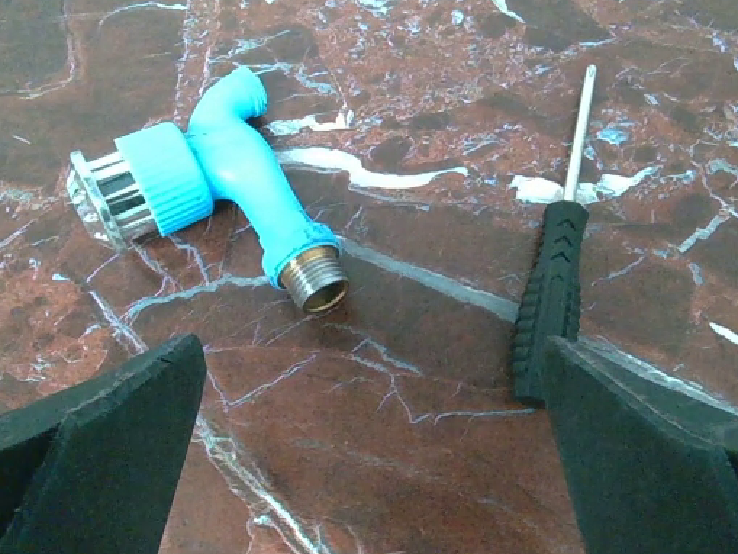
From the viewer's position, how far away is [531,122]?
0.746 feet

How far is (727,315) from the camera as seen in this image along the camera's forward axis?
0.191 m

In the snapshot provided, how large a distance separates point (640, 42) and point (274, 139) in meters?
0.160

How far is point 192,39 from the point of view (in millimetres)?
258

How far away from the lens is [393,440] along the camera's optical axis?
0.182m

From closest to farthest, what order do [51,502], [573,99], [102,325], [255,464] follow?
[51,502], [255,464], [102,325], [573,99]

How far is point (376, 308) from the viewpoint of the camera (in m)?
0.201

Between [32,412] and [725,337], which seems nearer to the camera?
[32,412]

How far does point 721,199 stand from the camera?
209 mm

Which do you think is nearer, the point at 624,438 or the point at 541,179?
the point at 624,438

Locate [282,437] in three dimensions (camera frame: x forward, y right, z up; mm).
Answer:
(185, -28, -52)

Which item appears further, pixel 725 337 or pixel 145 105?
pixel 145 105

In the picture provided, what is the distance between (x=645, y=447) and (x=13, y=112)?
273 mm

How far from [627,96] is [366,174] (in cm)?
11.2

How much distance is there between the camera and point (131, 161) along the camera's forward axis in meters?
0.192

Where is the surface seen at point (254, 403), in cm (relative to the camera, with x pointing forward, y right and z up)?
(19.0, -3.8, -4.2)

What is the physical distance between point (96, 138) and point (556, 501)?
22.4cm

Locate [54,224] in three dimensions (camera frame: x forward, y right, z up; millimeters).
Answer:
(224, -124, 21)

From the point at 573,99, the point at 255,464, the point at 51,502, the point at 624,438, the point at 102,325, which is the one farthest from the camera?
the point at 573,99

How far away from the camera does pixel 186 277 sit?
0.211 m

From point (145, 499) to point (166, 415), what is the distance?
1.7cm

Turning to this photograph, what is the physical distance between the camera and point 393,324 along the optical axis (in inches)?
7.79

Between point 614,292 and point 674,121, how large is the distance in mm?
81
